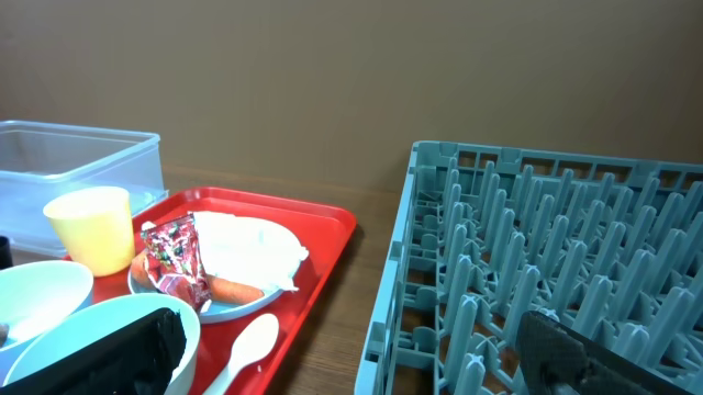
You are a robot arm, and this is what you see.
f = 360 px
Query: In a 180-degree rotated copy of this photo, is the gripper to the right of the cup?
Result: no
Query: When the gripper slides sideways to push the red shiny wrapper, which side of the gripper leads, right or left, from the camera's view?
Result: left
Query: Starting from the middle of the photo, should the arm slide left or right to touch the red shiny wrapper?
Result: left
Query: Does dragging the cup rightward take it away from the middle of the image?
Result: no
